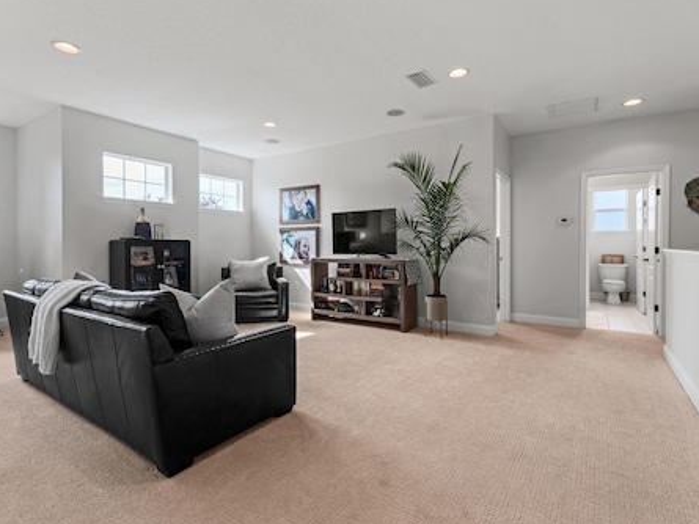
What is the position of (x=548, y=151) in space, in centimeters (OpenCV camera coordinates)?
(268, -150, 524)

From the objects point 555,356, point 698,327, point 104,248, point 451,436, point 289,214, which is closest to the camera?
point 451,436

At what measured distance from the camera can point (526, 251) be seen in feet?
17.8

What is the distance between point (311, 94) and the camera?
3953 millimetres

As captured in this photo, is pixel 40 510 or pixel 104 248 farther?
pixel 104 248

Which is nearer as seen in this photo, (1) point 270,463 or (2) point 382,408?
(1) point 270,463

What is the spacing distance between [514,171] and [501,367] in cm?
319

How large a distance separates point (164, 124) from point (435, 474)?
5.00 meters

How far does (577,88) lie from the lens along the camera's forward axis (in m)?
3.79

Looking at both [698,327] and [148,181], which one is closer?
[698,327]

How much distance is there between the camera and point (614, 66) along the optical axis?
333 centimetres

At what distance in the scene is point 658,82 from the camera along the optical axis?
3.64 meters

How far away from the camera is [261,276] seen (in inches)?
224

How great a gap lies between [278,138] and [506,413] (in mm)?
4562

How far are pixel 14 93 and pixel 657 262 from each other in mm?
7342

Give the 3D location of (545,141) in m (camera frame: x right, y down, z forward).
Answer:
(2.65, -1.63, 5.26)

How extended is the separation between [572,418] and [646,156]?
12.5ft

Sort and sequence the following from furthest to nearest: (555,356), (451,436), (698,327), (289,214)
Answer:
(289,214), (555,356), (698,327), (451,436)

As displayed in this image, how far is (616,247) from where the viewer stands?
7.18 metres

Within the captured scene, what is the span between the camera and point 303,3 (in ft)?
7.95

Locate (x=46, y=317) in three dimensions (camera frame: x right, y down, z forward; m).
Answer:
(-1.78, 0.32, 2.31)

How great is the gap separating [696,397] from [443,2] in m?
3.06

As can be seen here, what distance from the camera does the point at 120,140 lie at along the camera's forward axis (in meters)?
4.82
